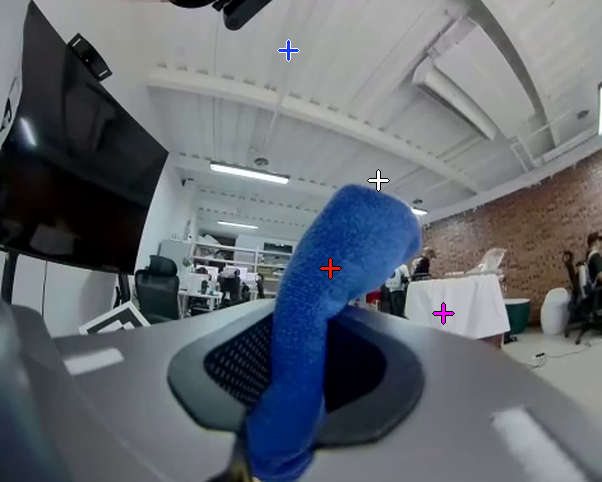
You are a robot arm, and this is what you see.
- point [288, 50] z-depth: 3.8 feet
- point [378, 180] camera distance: 10.5 feet
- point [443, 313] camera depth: 2.1 feet
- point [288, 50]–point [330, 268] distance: 6.4 feet
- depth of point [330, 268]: 0.3 feet
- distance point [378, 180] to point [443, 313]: 9.9 feet
